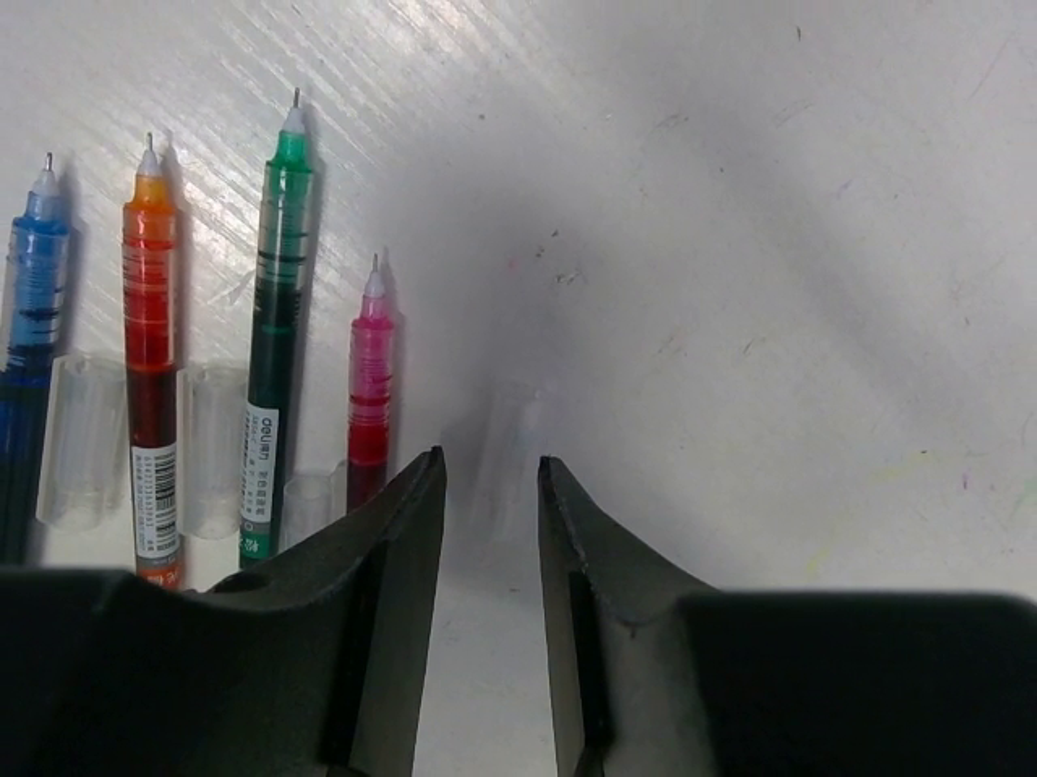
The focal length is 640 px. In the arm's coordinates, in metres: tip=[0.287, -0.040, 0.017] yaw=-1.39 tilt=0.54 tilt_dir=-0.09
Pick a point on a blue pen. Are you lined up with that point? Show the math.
Blue pen: pixel (38, 258)
Spot straight below the gripper: (486, 450)
Offset right in the image: about -0.089 m
Offset up in the image: about 0.050 m
Image right, in the arm's axes = (cos(yaw), sin(yaw)) = (cos(-1.39), sin(-1.39)) = (0.180, -0.984)
Image up, in the arm's axes = (-sin(yaw), cos(yaw)) = (0.984, 0.180)
Move = offset right * image right + offset up * image up = -0.089 * (0.180, -0.984) + 0.050 * (0.984, 0.180) = (0.033, 0.097) m
Goal = tip + move = (0.287, -0.040) + (0.033, 0.097) = (0.320, 0.057) m
Distance to move = sqrt(0.033^2 + 0.097^2) = 0.102 m
Lined up (within 0.02 m)? 0.102 >= 0.02, so no
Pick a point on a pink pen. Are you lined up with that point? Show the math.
Pink pen: pixel (373, 331)
Spot straight below the gripper: (486, 450)
Offset right in the image: about -0.024 m
Offset up in the image: about 0.033 m
Image right, in the arm's axes = (cos(yaw), sin(yaw)) = (cos(-1.39), sin(-1.39)) = (0.180, -0.984)
Image up, in the arm's axes = (-sin(yaw), cos(yaw)) = (0.984, 0.180)
Move = offset right * image right + offset up * image up = -0.024 * (0.180, -0.984) + 0.033 * (0.984, 0.180) = (0.028, 0.030) m
Goal = tip + move = (0.287, -0.040) + (0.028, 0.030) = (0.315, -0.010) m
Distance to move = sqrt(0.028^2 + 0.030^2) = 0.041 m
Lined up (within 0.02 m)? 0.041 >= 0.02, so no
